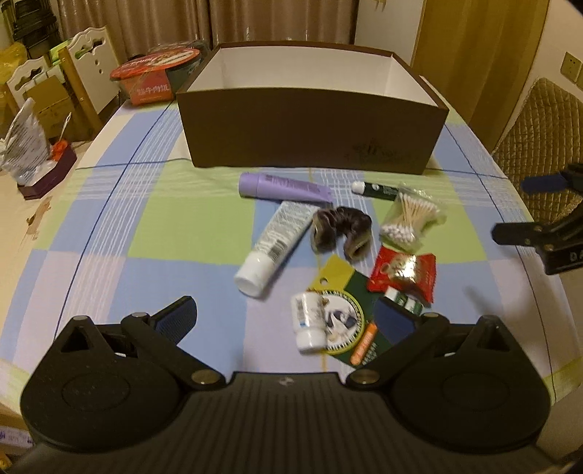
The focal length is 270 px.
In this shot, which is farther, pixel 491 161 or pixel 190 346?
pixel 491 161

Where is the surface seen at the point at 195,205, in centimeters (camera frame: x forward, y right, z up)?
(32.1, -11.1, 3.5)

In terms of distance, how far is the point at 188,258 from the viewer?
275 millimetres

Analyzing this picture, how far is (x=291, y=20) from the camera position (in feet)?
3.845

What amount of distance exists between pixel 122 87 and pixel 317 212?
494mm

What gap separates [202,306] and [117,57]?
1397 millimetres

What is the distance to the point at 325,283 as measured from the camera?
0.261m

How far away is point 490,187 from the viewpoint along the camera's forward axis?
0.360 meters

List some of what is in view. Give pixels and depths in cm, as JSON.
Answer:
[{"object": "small white bottle", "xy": [309, 321], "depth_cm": 21.1}, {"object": "brown box", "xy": [313, 120], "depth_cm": 30.4}]

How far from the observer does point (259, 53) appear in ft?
1.419

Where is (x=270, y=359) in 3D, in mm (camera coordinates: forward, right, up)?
(216, -13, -108)

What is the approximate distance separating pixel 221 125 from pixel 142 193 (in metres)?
0.143

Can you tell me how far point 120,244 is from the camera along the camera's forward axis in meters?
0.282

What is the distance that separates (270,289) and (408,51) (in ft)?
2.760

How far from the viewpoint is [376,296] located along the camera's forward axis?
251 millimetres

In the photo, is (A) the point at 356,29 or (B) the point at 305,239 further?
(A) the point at 356,29

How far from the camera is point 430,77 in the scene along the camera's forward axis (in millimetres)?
668

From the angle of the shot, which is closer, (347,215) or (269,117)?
(347,215)
